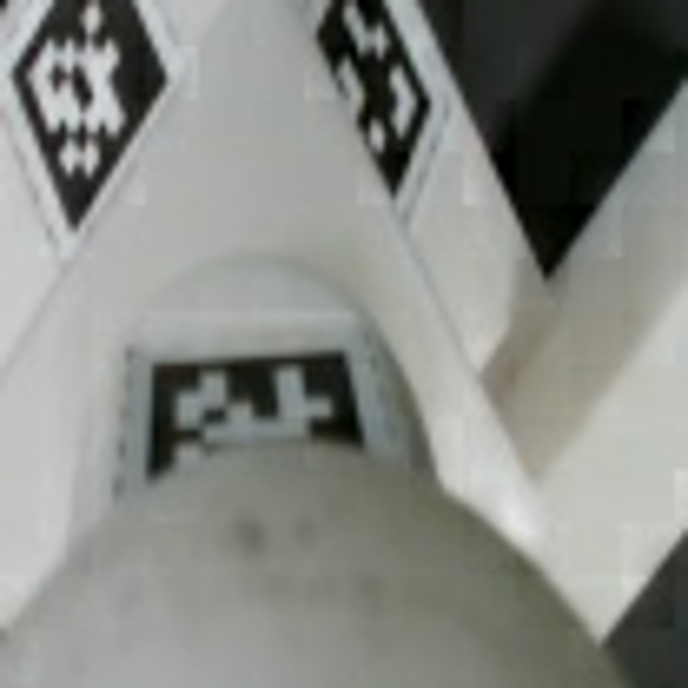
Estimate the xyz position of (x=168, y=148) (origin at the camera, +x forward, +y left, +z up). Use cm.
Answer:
(11.9, 2.0, 1.3)

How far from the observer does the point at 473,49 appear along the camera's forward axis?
7.44 inches

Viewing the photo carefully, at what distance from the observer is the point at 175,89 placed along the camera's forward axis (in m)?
0.120

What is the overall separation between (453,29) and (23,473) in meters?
0.095

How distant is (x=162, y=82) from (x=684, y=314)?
0.272 feet

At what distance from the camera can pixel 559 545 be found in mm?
174

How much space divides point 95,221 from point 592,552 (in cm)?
9.2

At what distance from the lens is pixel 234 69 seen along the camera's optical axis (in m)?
0.119

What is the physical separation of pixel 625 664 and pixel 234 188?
0.129 m

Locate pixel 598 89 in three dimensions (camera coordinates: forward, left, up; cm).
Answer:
(19.4, -4.4, 2.5)

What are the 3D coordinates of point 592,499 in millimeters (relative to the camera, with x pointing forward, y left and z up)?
(173, -39, -14)

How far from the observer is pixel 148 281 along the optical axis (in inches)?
4.75

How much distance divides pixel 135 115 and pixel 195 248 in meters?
0.041

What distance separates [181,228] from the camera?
12.1 cm

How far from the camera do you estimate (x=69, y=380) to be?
0.121 metres

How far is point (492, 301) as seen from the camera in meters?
0.181

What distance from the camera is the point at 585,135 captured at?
0.196 m
